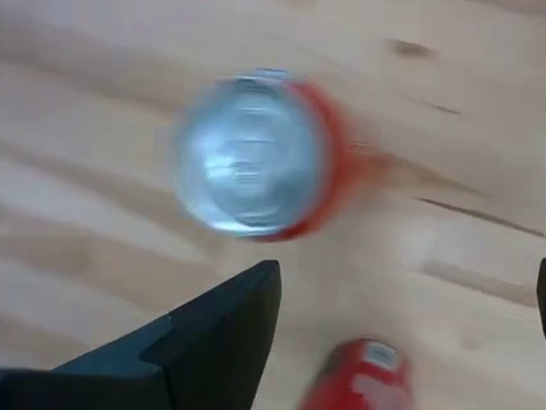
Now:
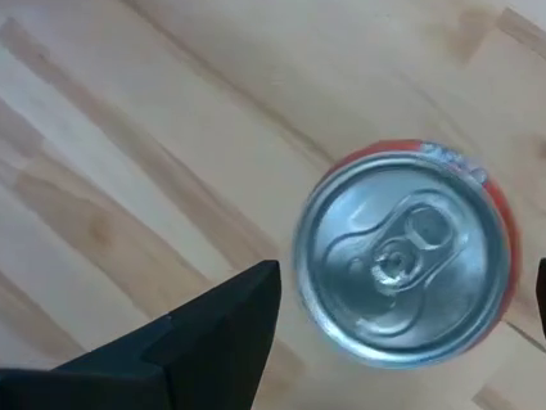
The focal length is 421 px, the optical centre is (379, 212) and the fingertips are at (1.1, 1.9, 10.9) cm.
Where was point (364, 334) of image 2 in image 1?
[257, 220]
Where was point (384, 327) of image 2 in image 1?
[265, 210]
